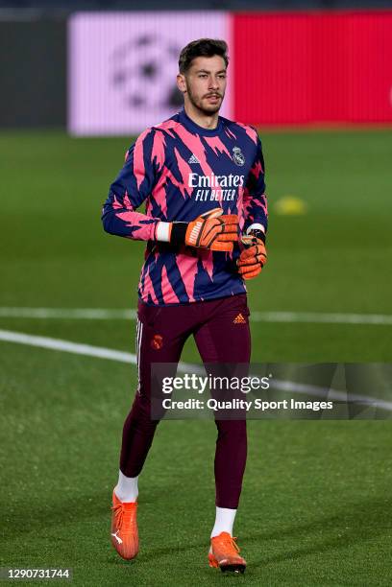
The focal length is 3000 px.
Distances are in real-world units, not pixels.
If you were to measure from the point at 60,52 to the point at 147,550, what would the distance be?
56.0 metres

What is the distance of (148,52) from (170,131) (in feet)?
180

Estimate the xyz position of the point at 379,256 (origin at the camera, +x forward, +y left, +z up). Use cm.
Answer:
(3334, -205, 41)

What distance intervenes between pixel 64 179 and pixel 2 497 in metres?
36.2

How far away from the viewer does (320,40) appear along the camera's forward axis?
68437 millimetres

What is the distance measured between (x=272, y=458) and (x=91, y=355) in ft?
19.2

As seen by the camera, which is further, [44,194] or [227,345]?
[44,194]

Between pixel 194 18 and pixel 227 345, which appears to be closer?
pixel 227 345

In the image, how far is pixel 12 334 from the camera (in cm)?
2430

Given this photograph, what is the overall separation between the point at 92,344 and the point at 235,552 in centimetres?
1078

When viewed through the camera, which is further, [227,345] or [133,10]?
[133,10]

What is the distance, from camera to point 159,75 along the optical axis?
2633 inches

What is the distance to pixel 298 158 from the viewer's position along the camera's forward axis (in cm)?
5641

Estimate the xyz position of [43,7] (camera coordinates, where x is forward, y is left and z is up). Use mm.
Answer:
(79312, 4028, 7586)

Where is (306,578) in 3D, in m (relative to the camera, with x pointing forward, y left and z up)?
(12.57, -0.47, -1.20)

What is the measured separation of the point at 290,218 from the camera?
41062 millimetres

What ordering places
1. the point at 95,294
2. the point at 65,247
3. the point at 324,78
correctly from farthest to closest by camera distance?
the point at 324,78, the point at 65,247, the point at 95,294

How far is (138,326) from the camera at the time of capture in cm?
1330

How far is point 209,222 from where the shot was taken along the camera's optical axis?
12687mm

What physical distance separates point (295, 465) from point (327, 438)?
1.32 m

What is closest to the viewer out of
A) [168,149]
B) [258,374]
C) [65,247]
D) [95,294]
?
[168,149]

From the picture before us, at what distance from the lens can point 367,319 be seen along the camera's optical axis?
1001 inches

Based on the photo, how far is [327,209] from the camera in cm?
4281
